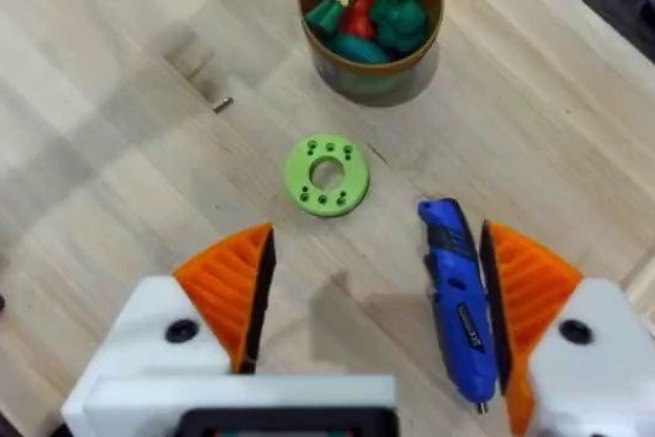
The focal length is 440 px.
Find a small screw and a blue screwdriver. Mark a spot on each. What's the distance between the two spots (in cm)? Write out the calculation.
Small screw: pixel (223, 103), depth ≈ 49.5 cm
Blue screwdriver: pixel (461, 298), depth ≈ 43.1 cm
Difference across the image ≈ 32.4 cm
Depth difference = 49.5 − 43.1 = 6.4 cm
Straight-line distance = √(difference across the image² + depth difference²) = √(32.4² + 6.4²) = 33.0 cm
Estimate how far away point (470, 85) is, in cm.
51.5
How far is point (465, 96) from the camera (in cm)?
51.2
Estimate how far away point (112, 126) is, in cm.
48.5
